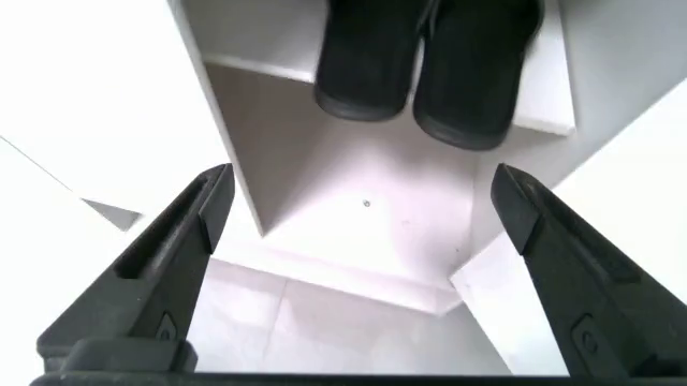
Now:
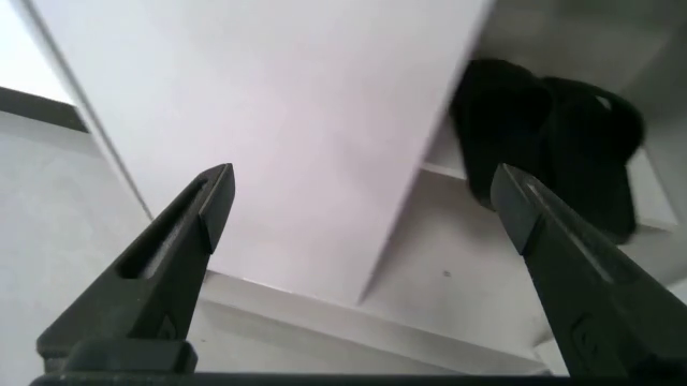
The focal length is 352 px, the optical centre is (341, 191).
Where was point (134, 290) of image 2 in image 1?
on the gripper
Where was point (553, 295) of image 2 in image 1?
on the gripper
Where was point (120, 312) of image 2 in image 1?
on the gripper
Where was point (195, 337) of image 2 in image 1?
hidden
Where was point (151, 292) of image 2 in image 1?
on the gripper
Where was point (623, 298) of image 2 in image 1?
on the gripper
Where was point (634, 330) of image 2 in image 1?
on the gripper
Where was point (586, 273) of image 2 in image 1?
on the gripper
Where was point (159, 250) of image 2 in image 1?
on the gripper
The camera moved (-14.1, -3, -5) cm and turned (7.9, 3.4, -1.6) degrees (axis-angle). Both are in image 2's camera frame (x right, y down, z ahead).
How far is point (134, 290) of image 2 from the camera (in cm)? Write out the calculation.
Match in image 1: it moves with the camera, so can't triangulate
Depth by eye: about 7.2 cm
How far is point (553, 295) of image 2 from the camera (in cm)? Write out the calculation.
Match in image 1: it moves with the camera, so can't triangulate
Depth by eye: about 9.2 cm
